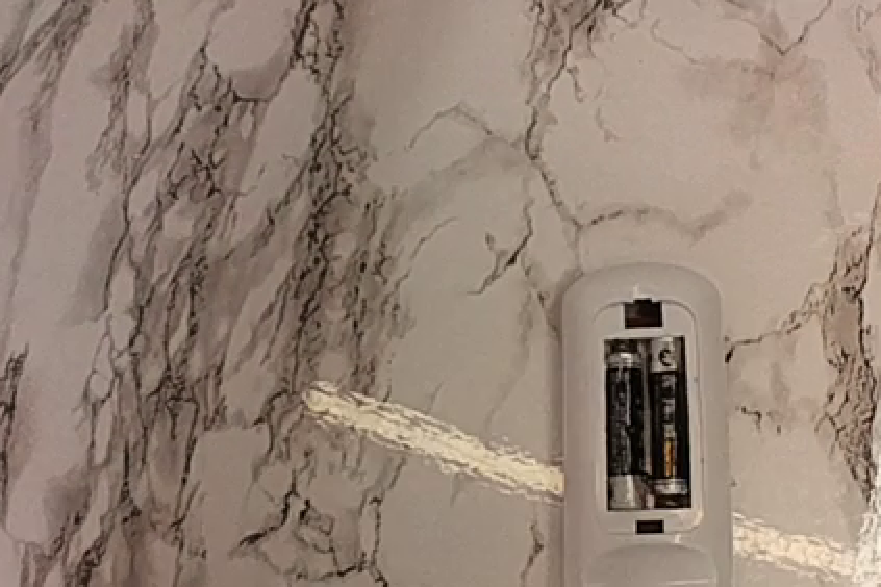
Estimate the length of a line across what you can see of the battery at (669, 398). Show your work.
Physical size ≈ 4.4 cm
Edges: (668, 338), (671, 506)
Size in the image = sqrt((671 - 668)^2 + (506 - 338)^2) = 168 px
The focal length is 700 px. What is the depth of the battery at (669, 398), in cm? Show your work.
Depth = focal length * physical size / size in the image = 700 * 4.4 / 168 = 18.3 cm
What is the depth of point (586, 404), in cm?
18.5
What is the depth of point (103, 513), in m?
0.21
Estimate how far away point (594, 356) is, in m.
0.19
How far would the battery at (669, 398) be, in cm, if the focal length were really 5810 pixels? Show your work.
Depth = focal length * physical size / size in the image = 5810 * 4.4 / 168 = 152.2 cm
